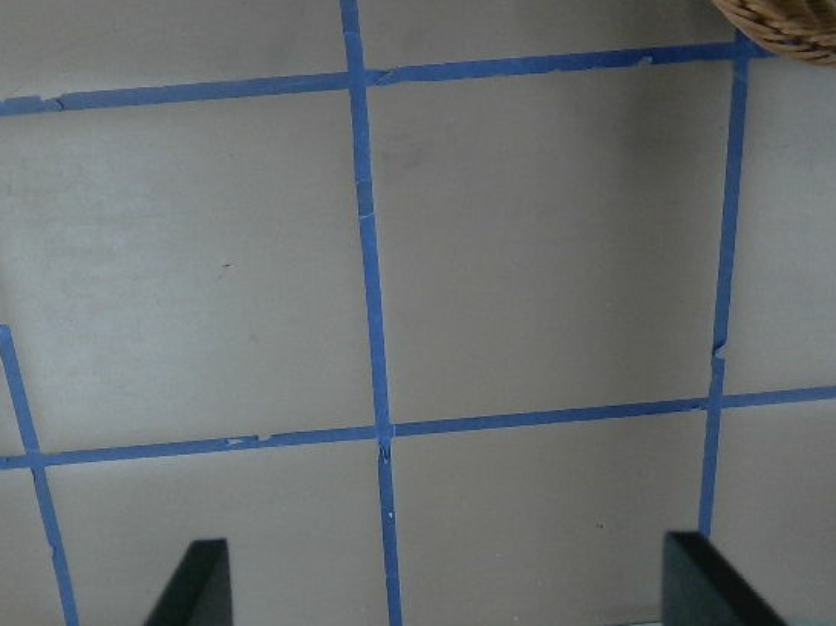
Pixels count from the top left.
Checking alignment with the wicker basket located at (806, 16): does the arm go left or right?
Right.
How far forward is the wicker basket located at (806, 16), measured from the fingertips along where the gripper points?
Roughly 24.3 cm.
